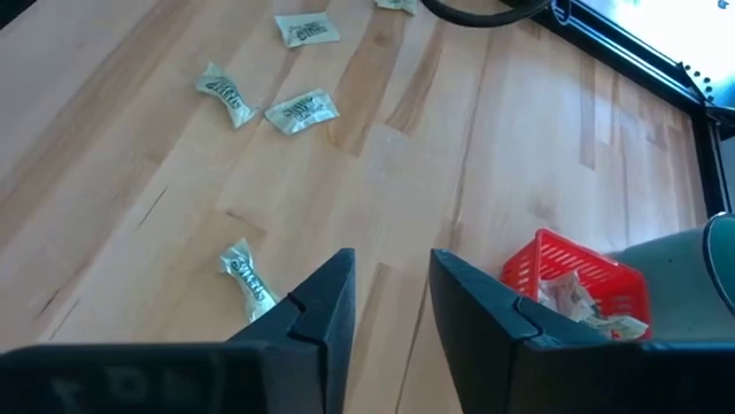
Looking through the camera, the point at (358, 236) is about 30 cm away.
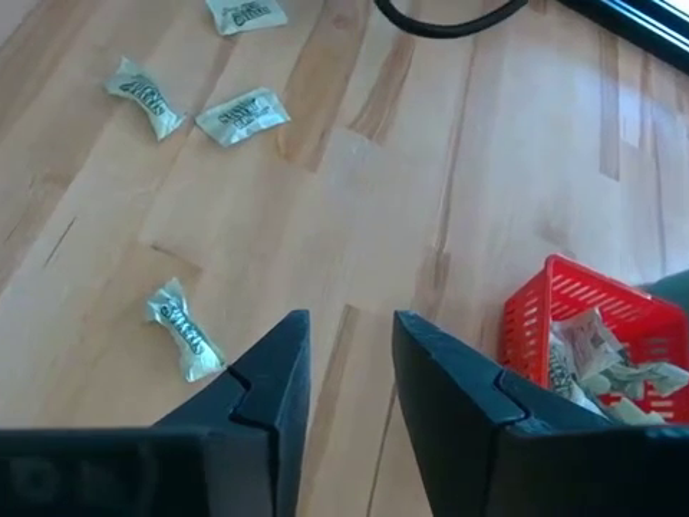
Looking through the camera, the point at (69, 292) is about 24 cm away.
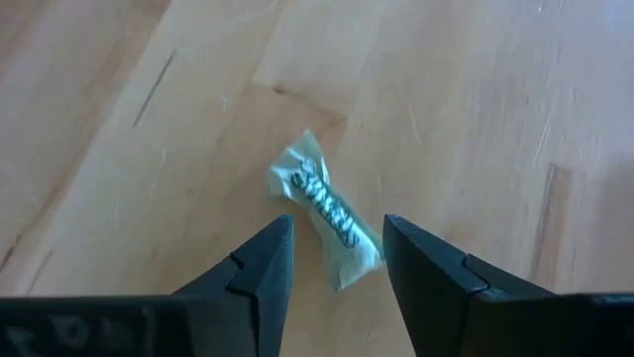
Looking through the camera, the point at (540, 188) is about 13 cm away.
